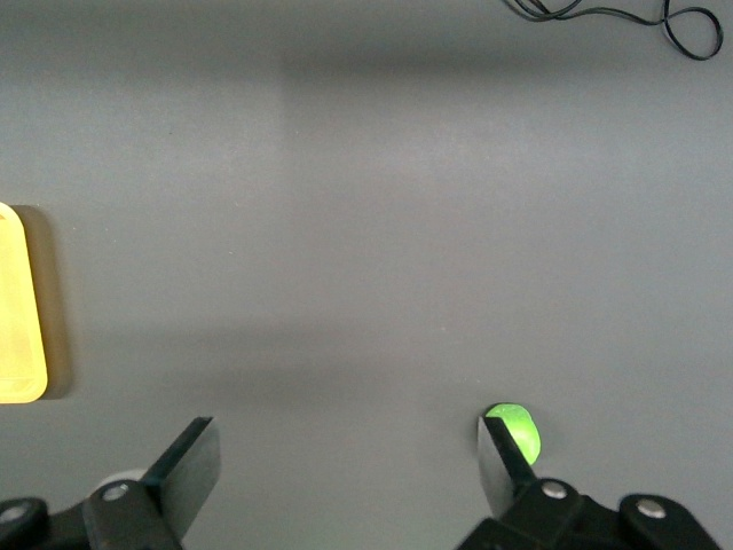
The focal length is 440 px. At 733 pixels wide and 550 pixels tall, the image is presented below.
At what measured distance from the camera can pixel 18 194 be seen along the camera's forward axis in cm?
56.3

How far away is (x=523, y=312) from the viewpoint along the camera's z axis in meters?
0.572

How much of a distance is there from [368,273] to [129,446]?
41.6cm

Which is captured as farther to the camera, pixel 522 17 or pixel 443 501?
pixel 443 501

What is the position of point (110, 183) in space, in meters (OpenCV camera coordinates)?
(-0.329, -0.118, 0.558)

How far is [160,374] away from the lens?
23.53 inches

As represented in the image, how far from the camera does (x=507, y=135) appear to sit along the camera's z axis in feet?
1.763

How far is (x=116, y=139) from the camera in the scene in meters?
0.549

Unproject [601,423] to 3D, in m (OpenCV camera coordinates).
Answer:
(0.314, 0.198, 0.594)

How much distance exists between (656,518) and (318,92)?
1.754 feet

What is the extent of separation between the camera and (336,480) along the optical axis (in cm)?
61.7

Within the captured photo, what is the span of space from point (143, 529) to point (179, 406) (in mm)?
576

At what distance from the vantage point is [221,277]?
0.574 metres

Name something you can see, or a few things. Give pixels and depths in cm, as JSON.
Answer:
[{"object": "apple", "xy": [520, 426], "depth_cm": 53.9}]

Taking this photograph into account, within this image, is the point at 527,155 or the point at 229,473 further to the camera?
the point at 229,473

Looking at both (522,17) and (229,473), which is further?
(229,473)

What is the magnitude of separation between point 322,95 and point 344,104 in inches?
1.12

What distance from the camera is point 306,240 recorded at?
56.3 cm
